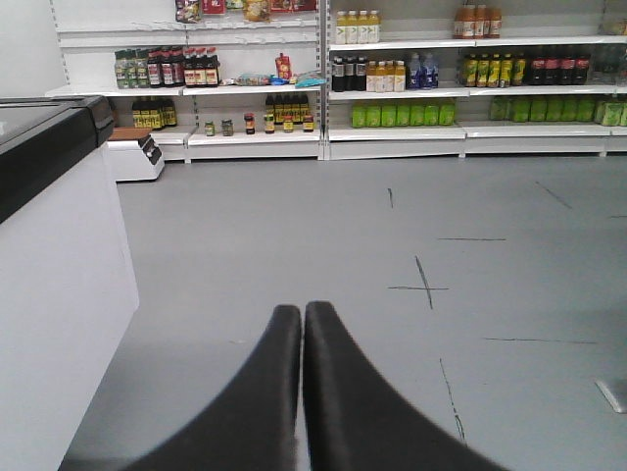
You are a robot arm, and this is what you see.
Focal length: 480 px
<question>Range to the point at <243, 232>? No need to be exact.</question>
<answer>Roughly 231cm from the viewpoint.</answer>
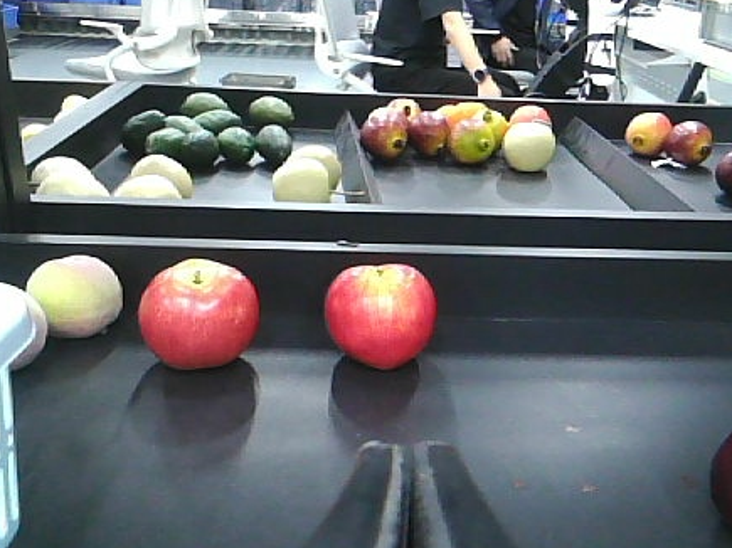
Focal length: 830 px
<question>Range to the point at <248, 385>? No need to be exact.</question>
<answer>Roughly 71cm from the viewpoint.</answer>
